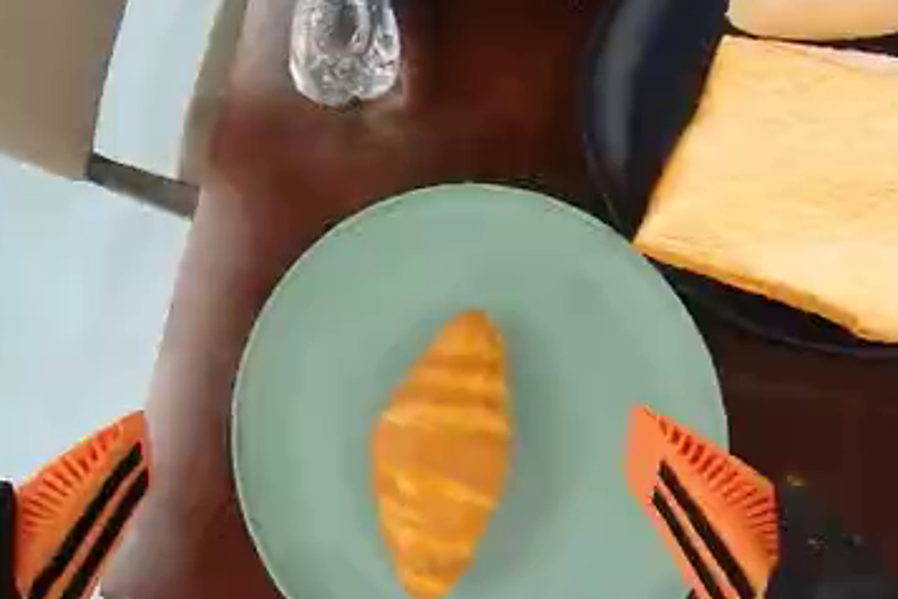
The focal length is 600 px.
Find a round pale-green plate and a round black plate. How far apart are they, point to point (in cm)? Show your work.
Round pale-green plate: at (592, 343), depth ≈ 30.4 cm
Round black plate: at (645, 101), depth ≈ 32.4 cm
Difference across the image ≈ 13.3 cm
Depth difference = 32.4 - 30.4 = 2.0 cm
Distance = √(difference across the image² + depth difference²) = √(13.3² + 2.0²) = 13.4 cm
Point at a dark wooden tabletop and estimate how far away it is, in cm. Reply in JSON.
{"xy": [506, 31], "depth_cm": 36.5}
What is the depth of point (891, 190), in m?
0.248
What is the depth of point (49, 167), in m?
0.649
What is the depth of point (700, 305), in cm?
29.7
